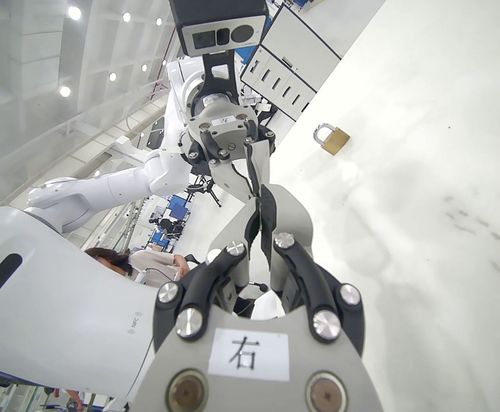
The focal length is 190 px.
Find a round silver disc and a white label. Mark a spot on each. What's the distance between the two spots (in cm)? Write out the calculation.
Round silver disc: pixel (325, 321), depth ≈ 5.7 cm
White label: pixel (240, 354), depth ≈ 5.0 cm
Difference across the image ≈ 2.7 cm
Depth difference = 5.7 - 5.0 = 0.7 cm
Distance = sqrt(difference across the image^2 + depth difference^2) = sqrt(2.7^2 + 0.7^2) = 2.8 cm
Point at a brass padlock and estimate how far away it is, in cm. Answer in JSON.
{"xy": [336, 141], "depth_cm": 34.0}
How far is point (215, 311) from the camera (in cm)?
6.0
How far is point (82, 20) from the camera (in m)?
2.691
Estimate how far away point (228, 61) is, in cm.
19.1
